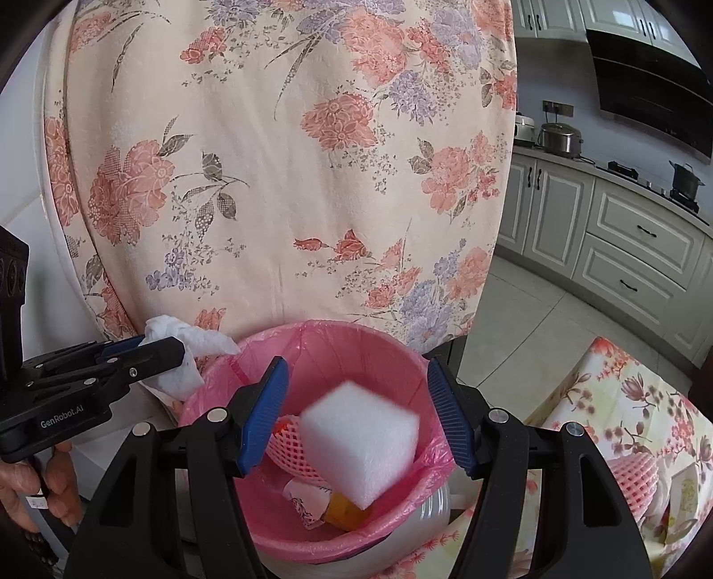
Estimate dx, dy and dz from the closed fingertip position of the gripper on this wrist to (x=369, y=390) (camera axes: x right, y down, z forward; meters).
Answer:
(0.013, 0.084, 0.202)

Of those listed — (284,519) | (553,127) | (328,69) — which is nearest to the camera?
(328,69)

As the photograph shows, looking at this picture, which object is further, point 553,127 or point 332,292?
point 553,127

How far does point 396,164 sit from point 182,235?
0.265m

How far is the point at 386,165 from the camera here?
1.016 ft

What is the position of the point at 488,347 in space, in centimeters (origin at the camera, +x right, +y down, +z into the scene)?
(58.2, 23.8, 111.7)

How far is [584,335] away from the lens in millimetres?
1064

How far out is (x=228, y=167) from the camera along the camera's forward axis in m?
0.232

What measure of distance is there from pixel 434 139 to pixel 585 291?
60.64 inches

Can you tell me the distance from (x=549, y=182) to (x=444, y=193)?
133.2 cm

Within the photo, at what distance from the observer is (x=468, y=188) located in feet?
1.372

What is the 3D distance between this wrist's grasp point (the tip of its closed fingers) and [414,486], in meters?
0.103

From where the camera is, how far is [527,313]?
4.131 ft

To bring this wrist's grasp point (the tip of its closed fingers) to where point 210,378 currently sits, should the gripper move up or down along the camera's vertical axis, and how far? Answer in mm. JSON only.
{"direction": "down", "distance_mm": 50}

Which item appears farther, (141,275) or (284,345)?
(284,345)

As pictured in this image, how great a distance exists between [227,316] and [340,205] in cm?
18.9

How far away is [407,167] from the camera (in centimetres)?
33.7

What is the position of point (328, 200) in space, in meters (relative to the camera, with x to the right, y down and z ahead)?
(-0.034, -0.109, 0.305)

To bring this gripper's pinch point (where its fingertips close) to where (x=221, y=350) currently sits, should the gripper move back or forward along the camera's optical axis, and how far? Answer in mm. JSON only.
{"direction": "forward", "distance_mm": 19}

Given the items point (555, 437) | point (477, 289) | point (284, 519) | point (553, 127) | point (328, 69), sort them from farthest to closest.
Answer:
point (553, 127)
point (477, 289)
point (284, 519)
point (328, 69)
point (555, 437)

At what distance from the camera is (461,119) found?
0.342 meters

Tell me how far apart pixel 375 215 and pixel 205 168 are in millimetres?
206

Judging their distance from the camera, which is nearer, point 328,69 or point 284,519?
point 328,69

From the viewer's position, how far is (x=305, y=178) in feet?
0.922

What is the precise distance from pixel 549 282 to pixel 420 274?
4.954 feet

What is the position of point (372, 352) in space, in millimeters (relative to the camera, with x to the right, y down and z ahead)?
(16, 63, 294)

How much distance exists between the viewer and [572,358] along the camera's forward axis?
38.35 inches
